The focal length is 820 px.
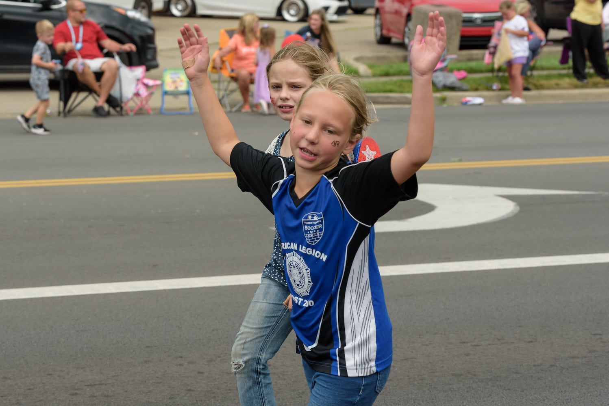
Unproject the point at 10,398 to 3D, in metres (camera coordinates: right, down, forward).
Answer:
(-1.47, 0.98, 4.09)

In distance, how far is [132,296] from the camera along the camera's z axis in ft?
17.8

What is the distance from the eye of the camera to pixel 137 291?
5.53 meters

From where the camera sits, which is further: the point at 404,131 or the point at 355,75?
the point at 404,131

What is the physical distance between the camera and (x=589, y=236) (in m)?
6.71

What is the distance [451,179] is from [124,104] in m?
6.77

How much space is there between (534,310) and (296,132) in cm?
318

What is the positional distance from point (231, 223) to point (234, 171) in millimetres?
4272

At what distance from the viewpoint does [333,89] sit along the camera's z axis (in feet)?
8.21

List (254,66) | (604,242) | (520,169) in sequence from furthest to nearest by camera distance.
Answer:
1. (254,66)
2. (520,169)
3. (604,242)

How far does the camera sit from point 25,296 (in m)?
5.42

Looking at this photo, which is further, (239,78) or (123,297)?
(239,78)

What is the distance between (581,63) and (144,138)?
28.4ft

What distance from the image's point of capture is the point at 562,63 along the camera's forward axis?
15.9m

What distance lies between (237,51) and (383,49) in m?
6.56

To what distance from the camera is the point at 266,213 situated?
7.47 metres

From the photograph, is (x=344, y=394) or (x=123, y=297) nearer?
(x=344, y=394)

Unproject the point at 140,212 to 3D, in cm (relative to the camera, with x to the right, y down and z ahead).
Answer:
(-150, 8, 752)

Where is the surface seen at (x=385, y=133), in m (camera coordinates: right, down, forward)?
(1.14, -0.98, 11.54)

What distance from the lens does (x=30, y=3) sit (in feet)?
46.9

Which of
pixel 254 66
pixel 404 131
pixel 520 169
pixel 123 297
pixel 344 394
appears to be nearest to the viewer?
pixel 344 394

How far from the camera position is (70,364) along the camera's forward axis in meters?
4.46

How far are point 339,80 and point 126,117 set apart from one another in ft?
36.8
